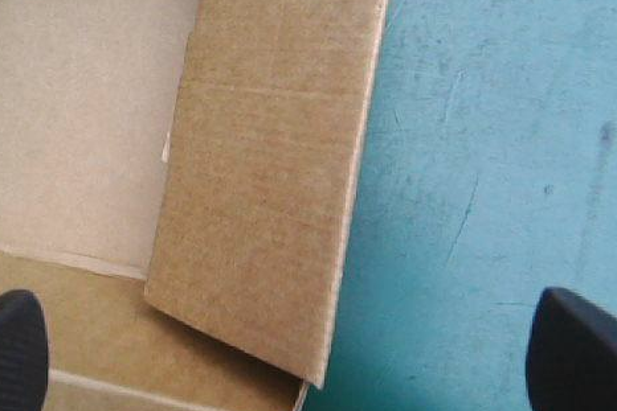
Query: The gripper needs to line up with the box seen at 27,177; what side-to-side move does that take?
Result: 12.8 cm left
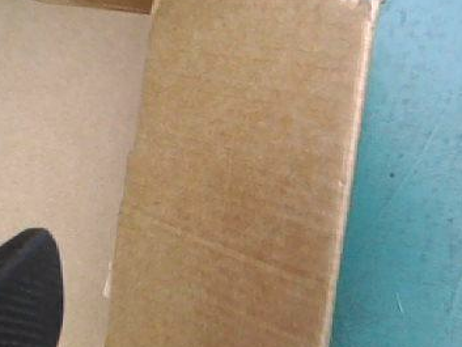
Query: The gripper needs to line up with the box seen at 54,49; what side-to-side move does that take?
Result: 10.3 cm left
